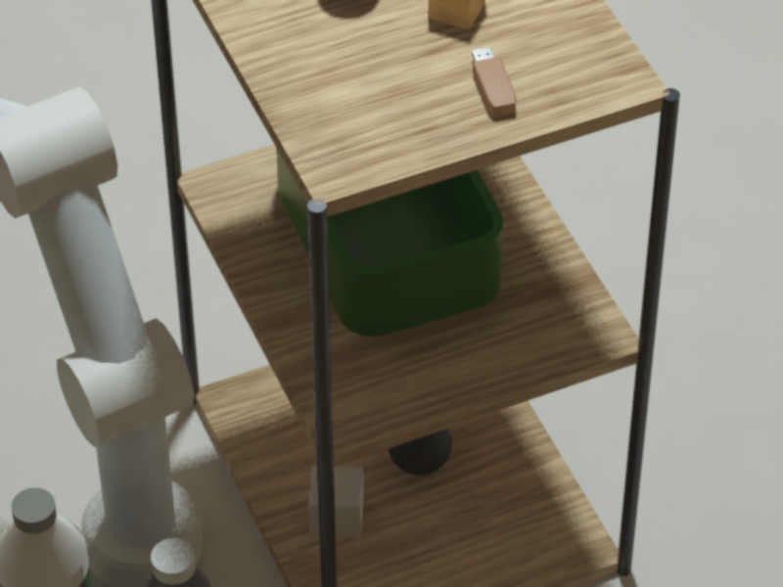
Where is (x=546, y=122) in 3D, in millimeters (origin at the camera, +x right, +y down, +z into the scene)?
(95, -104, 1725)

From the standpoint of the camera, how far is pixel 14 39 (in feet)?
8.194

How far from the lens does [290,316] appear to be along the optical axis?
6.371 ft

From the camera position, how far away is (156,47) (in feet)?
6.348

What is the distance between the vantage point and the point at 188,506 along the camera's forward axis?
82.98 inches

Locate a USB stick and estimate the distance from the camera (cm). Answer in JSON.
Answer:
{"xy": [493, 82], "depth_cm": 173.4}

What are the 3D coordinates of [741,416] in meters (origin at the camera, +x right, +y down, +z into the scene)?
(0.274, 0.096, 2.209)

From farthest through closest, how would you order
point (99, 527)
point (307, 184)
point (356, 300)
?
point (99, 527) → point (356, 300) → point (307, 184)

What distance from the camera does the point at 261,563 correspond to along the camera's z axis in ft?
6.942

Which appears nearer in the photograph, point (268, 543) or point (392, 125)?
point (392, 125)

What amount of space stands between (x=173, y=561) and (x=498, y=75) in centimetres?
43.5

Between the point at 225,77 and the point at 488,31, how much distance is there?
716mm

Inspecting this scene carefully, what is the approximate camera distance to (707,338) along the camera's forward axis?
2263 mm

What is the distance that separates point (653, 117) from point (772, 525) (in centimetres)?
44.3

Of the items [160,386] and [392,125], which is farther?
[160,386]

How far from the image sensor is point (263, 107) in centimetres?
173.5

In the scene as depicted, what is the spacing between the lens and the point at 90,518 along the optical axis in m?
2.101

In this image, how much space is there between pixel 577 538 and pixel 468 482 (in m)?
0.097
